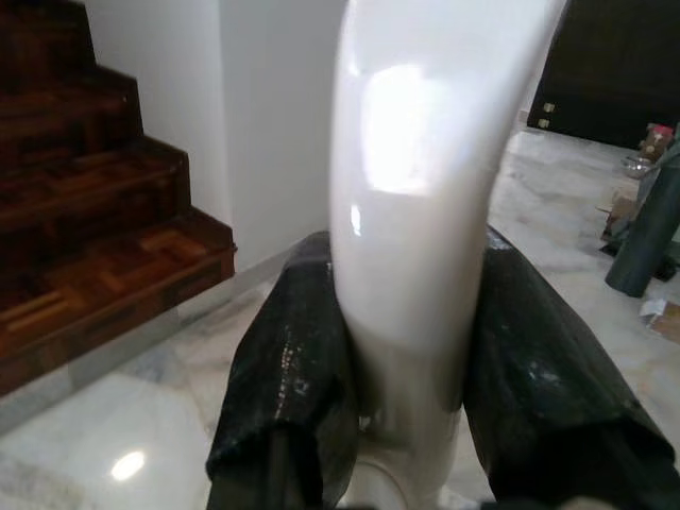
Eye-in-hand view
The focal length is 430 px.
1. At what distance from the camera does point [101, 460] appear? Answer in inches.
approx. 33.8 in
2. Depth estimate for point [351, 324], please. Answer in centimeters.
approx. 6.0 cm
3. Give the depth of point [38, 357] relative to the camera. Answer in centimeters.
approx. 87.6 cm
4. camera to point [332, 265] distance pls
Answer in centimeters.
approx. 6.5 cm
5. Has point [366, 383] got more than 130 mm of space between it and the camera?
no
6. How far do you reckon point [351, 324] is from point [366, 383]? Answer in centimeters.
approx. 1.0 cm
